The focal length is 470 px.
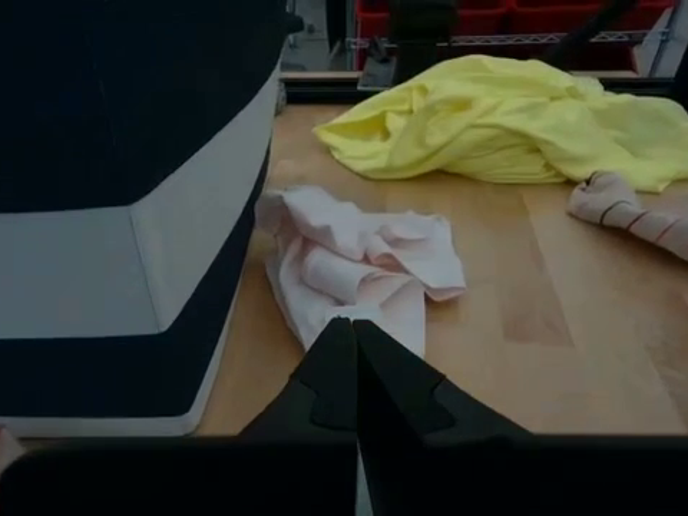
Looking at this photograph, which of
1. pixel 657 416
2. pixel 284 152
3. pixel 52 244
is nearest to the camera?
pixel 52 244

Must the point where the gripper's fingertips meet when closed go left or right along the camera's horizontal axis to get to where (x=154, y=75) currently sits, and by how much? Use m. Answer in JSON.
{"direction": "left", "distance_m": 0.066}

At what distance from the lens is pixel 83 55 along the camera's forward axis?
0.401 ft

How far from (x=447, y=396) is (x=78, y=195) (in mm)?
136

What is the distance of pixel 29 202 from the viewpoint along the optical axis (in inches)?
5.85

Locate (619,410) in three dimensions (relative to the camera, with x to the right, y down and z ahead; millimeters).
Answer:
(159, 89, 276)

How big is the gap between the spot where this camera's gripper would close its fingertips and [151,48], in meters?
0.115

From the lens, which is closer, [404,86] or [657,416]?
[657,416]

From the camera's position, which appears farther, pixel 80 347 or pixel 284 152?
pixel 284 152

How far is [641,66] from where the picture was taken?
6.089ft

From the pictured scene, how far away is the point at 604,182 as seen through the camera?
44.1cm

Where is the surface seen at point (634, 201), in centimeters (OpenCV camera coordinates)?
(24.8, -4.8, 41.1)

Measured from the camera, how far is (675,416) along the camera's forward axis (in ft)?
0.898

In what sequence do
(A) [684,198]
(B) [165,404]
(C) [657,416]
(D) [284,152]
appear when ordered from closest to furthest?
(B) [165,404] < (C) [657,416] < (A) [684,198] < (D) [284,152]

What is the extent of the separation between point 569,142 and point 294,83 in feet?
1.458

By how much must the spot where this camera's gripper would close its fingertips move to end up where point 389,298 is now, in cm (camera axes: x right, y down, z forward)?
(2.8, 0.8, 21.7)

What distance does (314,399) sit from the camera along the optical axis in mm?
68

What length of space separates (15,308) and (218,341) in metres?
0.121

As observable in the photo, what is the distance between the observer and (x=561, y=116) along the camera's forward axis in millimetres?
498

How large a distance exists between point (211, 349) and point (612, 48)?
6.779 ft

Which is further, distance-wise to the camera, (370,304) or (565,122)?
(565,122)

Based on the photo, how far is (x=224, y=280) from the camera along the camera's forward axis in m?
0.273

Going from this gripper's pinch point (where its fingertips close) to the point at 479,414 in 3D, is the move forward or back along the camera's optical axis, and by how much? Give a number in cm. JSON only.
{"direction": "back", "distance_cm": 4.5}

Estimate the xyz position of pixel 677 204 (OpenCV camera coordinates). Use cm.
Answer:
(32.0, -5.2, 46.4)

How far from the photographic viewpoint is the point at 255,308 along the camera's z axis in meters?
0.344

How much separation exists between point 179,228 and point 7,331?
88mm

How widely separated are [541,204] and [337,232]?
238 mm
